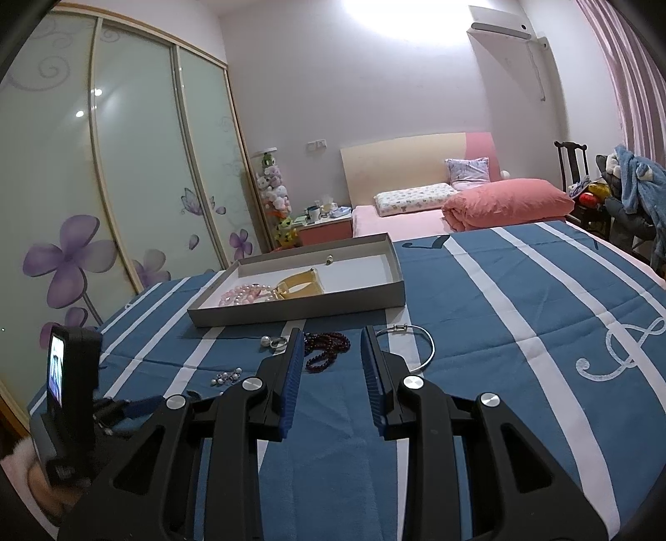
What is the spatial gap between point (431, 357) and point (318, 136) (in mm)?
2308

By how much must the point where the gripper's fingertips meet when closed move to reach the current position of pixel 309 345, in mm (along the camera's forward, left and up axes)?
(150, 28, -48)

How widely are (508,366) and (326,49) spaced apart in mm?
2666

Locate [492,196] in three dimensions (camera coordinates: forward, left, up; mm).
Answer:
(1064, -795, 368)

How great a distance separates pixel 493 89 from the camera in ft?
5.507

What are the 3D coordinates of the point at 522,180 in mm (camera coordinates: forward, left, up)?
(1098, -1072, 506)

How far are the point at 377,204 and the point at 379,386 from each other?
6.600 feet

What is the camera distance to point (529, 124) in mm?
1742

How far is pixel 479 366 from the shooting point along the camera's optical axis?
0.634 ft

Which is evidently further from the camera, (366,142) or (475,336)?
(366,142)

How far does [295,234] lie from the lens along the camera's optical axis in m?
2.319

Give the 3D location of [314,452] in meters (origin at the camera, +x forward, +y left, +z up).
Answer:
(0.158, 0.014, -0.138)

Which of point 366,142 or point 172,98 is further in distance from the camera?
point 366,142

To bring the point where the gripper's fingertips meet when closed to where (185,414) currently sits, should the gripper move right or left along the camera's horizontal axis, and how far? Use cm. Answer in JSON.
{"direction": "left", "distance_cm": 4.6}

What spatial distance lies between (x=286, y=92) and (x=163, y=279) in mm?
1947

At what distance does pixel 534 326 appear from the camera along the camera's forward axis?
207 mm

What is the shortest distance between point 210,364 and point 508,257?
47.2cm

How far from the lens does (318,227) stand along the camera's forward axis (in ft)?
6.897

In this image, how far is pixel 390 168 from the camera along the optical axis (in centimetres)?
210.4

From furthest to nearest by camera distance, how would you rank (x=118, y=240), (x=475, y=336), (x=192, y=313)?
(x=118, y=240) > (x=192, y=313) > (x=475, y=336)

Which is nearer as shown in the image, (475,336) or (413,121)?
(475,336)

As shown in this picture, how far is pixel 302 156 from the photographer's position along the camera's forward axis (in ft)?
7.232

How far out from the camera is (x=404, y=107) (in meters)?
1.917

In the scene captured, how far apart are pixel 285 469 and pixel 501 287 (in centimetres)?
32.2

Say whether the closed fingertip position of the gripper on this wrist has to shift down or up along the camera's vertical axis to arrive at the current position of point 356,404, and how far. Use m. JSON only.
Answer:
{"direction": "down", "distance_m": 0.077}

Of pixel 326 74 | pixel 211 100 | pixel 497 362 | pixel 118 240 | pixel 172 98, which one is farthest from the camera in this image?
pixel 326 74

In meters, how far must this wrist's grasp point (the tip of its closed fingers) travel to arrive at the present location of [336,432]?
0.100
